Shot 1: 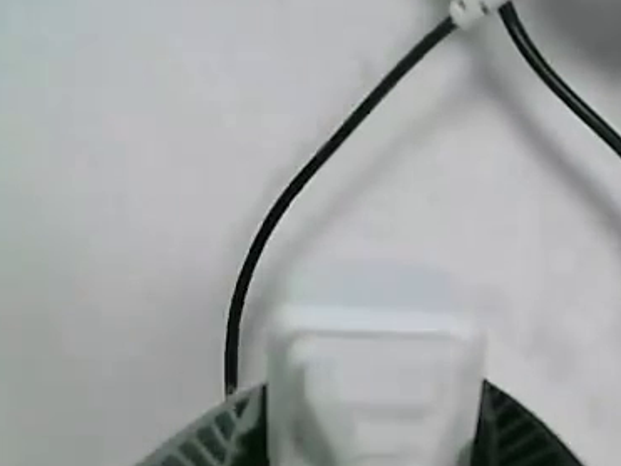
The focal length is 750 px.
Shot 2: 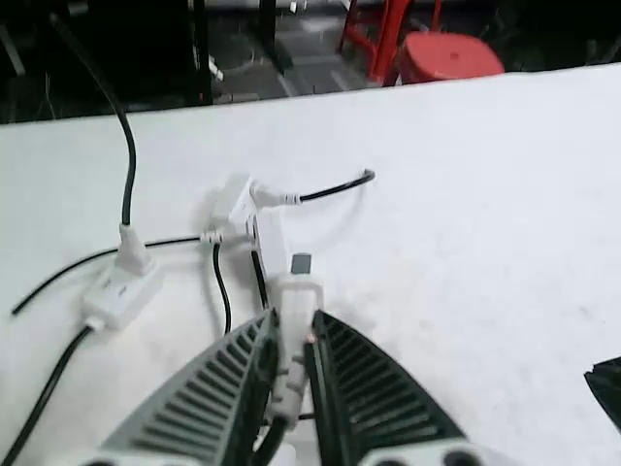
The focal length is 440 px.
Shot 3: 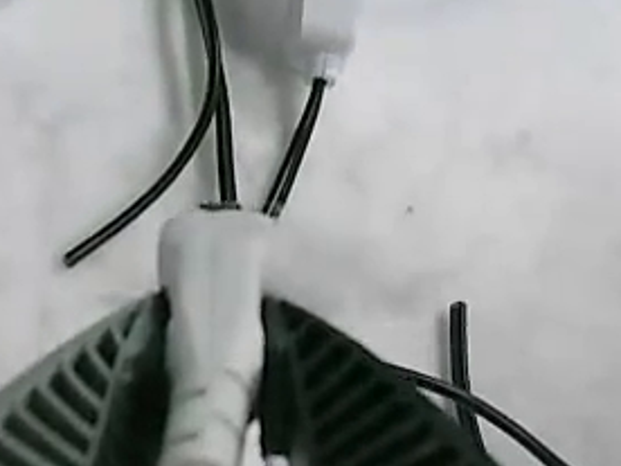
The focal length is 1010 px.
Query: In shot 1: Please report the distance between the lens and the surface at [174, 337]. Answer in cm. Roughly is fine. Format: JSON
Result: {"result_cm": 24}
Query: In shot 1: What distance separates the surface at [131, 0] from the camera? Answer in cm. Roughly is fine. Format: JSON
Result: {"result_cm": 25}
